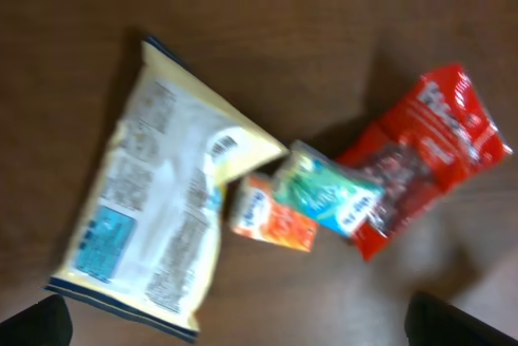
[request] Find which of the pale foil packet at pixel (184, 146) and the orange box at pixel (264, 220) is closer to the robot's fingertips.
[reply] The pale foil packet
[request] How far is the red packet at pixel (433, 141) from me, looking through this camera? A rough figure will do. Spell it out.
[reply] Twenty-nine centimetres
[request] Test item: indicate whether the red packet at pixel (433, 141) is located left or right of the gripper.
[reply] Right
